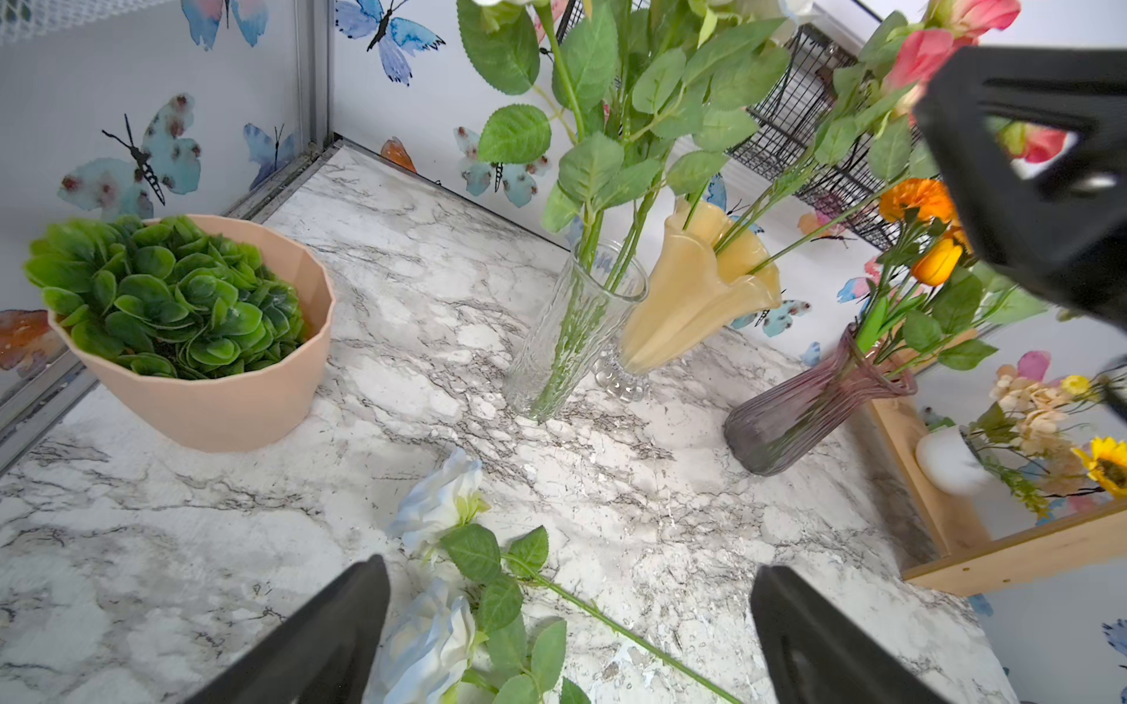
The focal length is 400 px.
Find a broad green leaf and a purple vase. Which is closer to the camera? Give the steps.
Broad green leaf: at (518, 130), depth: about 25.6 cm
Purple vase: at (772, 429), depth: about 50.8 cm
Compare the depths: 25.6 < 50.8
Answer: broad green leaf
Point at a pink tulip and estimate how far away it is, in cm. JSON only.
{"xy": [976, 25], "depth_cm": 35.5}
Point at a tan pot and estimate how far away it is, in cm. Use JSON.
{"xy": [229, 414], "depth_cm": 25.9}
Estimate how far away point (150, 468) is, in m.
0.288
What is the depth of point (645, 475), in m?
0.482
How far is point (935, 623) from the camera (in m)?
0.553
